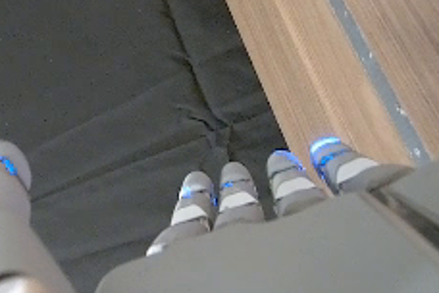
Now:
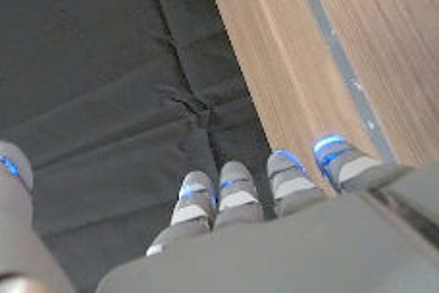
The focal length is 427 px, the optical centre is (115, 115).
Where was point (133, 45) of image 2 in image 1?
[148, 63]
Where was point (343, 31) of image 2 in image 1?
[383, 54]
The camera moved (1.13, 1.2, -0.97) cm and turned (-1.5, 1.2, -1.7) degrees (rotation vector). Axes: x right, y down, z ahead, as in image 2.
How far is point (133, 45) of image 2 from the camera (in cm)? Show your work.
Match in image 1: (148, 63)
Lens distortion: small, but non-square pixels can throw off triangulation
Depth by eye ~ 70.9 cm
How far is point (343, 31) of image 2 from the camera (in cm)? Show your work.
Match in image 1: (383, 54)
Lens distortion: small, but non-square pixels can throw off triangulation
Depth by eye ~ 25.0 cm
